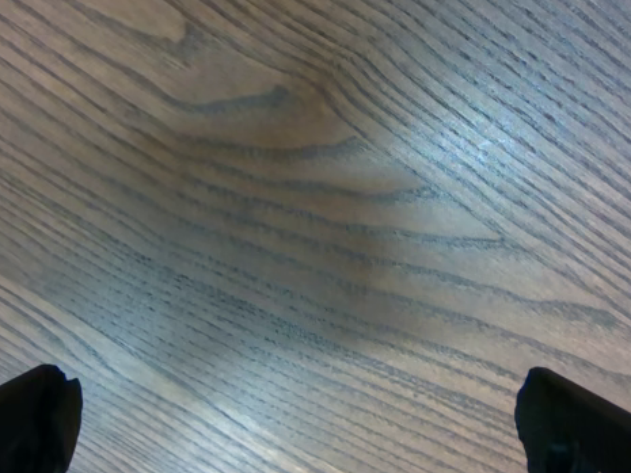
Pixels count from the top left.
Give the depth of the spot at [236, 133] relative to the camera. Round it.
Close to 15 cm.
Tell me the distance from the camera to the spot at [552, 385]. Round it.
The depth is 8 cm.
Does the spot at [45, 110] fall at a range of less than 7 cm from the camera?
no
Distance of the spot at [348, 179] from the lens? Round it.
It's 16 cm away.
